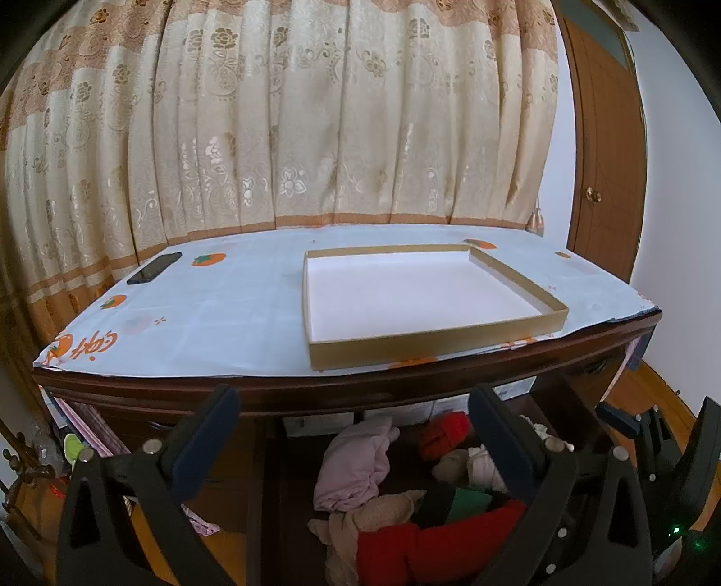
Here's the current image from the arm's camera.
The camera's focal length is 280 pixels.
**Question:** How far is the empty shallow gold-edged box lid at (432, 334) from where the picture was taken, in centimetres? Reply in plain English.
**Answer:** The camera sees the empty shallow gold-edged box lid at (432, 334) at a depth of 23.2 cm.

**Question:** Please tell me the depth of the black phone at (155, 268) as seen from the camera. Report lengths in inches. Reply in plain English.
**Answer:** The black phone at (155, 268) has a depth from the camera of 19.4 in.

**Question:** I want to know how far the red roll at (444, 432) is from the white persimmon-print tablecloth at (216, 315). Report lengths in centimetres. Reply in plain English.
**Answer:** The estimated distance from the white persimmon-print tablecloth at (216, 315) to the red roll at (444, 432) is 31.5 cm.

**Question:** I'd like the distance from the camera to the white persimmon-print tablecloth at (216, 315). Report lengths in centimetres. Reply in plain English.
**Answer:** Looking through the camera, the white persimmon-print tablecloth at (216, 315) is about 31.9 cm away.

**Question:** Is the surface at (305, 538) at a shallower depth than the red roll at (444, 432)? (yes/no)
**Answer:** Yes.

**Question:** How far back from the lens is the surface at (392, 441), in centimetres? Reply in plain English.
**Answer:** The depth of the surface at (392, 441) is 29.5 cm.

